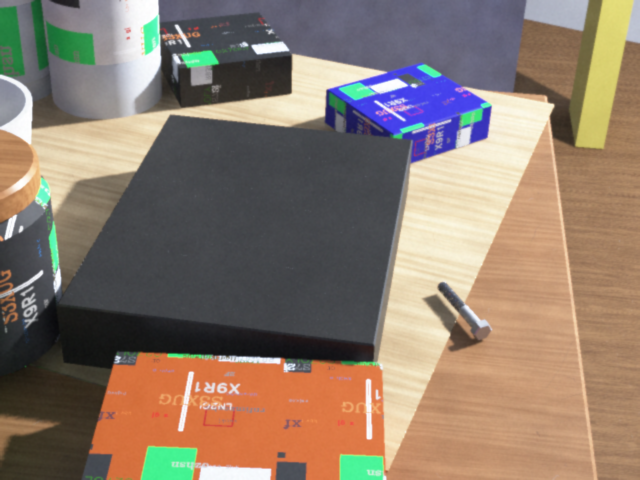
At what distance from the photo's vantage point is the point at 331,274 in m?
0.538

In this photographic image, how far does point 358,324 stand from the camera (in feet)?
1.659

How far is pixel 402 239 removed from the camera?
631 millimetres

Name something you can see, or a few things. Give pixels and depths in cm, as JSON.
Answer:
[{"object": "bolt", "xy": [465, 312], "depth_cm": 56.4}]

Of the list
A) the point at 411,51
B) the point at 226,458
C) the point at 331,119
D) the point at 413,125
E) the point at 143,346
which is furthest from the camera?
the point at 411,51

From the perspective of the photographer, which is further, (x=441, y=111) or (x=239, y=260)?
(x=441, y=111)

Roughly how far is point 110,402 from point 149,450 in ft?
0.113

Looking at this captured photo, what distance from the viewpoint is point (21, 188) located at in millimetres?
480

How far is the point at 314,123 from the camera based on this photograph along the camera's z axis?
74.5cm

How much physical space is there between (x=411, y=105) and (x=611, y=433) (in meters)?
1.248

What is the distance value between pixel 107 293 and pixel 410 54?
0.721 meters

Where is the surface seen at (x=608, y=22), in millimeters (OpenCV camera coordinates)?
(645, -486, 2440)

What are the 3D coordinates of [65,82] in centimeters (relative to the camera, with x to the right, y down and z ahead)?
(-17.1, -10.6, 73.1)

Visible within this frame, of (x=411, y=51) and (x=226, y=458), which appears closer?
(x=226, y=458)

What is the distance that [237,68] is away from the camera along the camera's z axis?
75.3 cm

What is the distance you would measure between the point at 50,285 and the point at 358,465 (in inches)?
6.94

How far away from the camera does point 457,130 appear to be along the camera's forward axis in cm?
71.3

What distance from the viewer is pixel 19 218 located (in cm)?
48.6
